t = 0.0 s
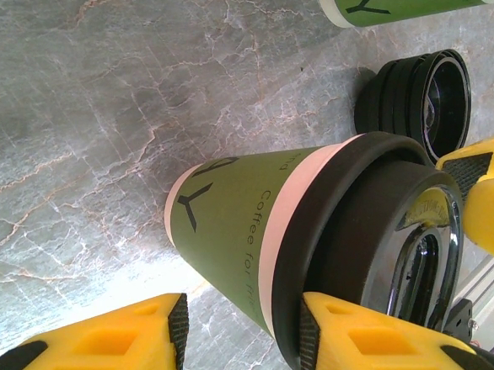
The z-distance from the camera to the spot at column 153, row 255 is 7.2 inches.
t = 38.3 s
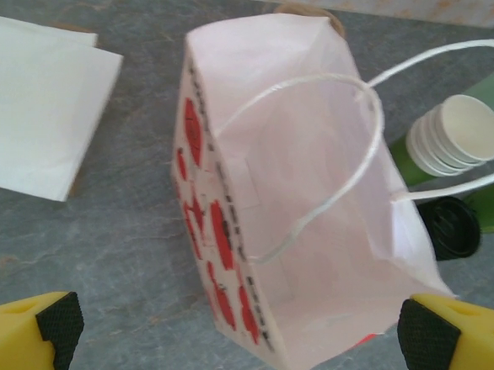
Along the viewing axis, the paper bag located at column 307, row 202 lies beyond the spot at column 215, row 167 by 5.7 inches.
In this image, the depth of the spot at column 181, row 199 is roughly 16.5 inches.
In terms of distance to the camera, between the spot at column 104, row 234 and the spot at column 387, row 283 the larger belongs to the spot at column 104, row 234.
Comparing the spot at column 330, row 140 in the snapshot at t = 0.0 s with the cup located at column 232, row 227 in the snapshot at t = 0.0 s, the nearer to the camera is the cup located at column 232, row 227 in the snapshot at t = 0.0 s.
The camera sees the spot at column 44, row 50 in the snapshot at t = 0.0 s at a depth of 5.5 inches.
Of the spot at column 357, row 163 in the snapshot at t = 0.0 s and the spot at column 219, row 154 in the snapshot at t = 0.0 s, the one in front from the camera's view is the spot at column 357, row 163 in the snapshot at t = 0.0 s.
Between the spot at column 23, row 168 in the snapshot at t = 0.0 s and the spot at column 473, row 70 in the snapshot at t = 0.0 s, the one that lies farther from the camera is the spot at column 473, row 70 in the snapshot at t = 0.0 s.
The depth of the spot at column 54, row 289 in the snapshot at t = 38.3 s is 14.5 inches.
